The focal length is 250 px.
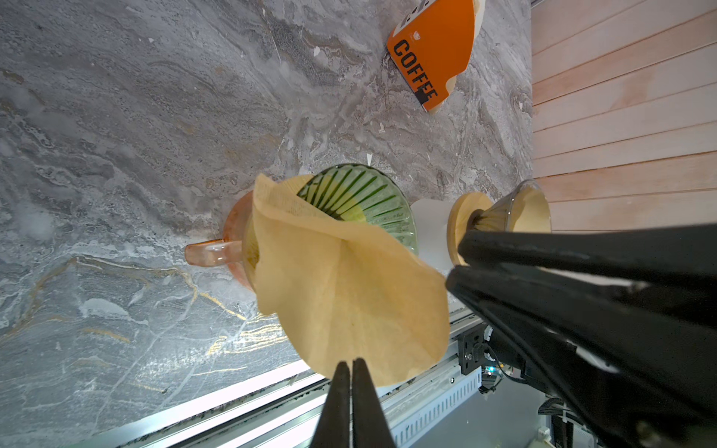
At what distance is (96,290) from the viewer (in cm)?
19.0

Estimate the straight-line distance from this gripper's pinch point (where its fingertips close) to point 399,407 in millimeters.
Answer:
348

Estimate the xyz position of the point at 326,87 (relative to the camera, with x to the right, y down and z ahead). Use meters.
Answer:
(-0.031, -0.160, 0.302)

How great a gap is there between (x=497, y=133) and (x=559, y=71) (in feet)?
1.003

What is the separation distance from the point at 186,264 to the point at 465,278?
23.0 cm

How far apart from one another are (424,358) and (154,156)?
0.818 ft

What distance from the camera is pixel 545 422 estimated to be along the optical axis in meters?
0.689

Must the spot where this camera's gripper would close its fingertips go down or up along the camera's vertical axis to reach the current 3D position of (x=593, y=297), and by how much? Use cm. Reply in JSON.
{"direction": "up", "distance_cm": 3.4}

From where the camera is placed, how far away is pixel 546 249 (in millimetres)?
78

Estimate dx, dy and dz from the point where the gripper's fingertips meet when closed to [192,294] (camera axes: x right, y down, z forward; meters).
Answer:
(-0.141, 0.002, 0.131)

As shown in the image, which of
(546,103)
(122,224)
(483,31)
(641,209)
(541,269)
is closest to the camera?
(541,269)

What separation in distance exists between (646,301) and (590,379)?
39mm

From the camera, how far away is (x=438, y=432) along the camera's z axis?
1.396 feet

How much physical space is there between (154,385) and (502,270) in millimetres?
272

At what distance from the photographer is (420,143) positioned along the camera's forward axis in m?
0.399

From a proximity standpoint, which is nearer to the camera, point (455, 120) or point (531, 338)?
point (531, 338)

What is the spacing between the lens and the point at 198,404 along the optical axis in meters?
0.229

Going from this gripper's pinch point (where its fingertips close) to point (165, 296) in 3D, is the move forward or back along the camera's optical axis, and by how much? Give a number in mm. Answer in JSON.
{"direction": "forward", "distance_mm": 120}

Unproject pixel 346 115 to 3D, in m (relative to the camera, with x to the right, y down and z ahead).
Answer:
(-0.007, -0.136, 0.318)

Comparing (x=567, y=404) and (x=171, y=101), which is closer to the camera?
(x=567, y=404)

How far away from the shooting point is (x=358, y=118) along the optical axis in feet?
1.080

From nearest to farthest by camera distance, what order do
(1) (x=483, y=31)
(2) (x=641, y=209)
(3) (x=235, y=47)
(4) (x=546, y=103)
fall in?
(3) (x=235, y=47)
(1) (x=483, y=31)
(2) (x=641, y=209)
(4) (x=546, y=103)

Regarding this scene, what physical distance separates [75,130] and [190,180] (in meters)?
0.076

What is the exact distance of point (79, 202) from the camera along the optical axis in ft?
0.607

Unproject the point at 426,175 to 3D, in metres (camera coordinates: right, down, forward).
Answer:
(0.122, -0.083, 0.408)

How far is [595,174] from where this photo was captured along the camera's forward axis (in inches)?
23.80
